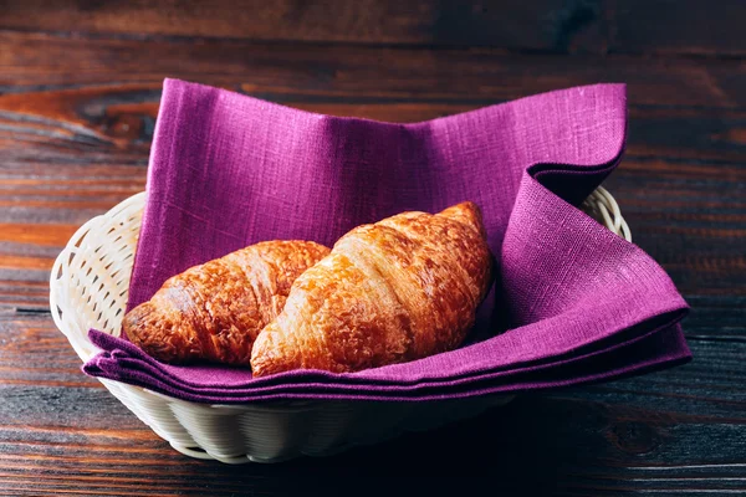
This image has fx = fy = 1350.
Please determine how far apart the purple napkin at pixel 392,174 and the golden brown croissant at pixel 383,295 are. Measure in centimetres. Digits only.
12.5
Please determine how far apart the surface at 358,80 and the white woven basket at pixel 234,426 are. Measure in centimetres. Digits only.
34.7
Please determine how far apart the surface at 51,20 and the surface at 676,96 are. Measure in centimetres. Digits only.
42.4
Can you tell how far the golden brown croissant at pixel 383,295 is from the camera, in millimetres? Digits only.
614
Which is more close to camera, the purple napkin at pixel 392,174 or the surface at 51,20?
purple napkin at pixel 392,174
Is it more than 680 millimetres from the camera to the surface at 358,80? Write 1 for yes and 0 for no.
1
